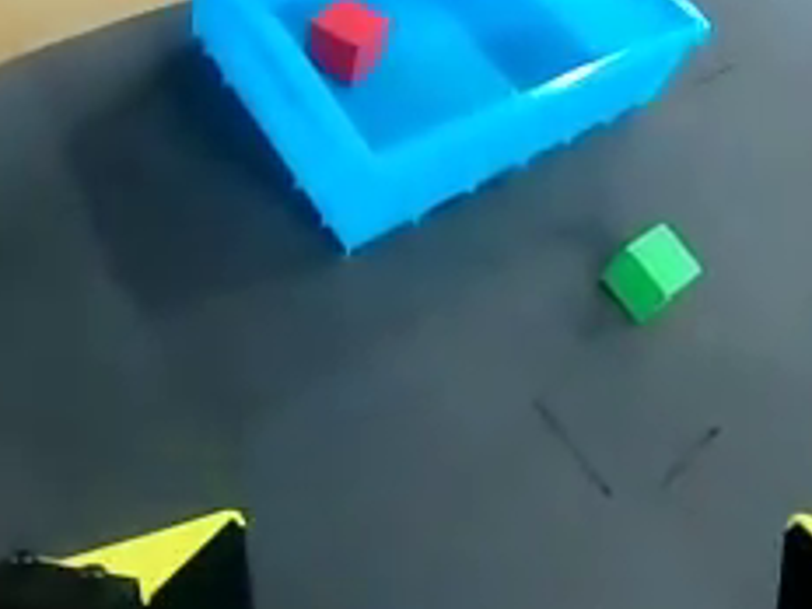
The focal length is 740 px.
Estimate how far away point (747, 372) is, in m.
0.355
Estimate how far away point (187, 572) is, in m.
0.085
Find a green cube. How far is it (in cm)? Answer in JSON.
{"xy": [656, 267], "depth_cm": 33.3}
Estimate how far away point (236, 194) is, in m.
0.318
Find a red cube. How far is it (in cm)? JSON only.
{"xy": [351, 29], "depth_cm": 34.3}
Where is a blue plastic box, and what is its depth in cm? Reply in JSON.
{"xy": [537, 29], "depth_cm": 43.4}
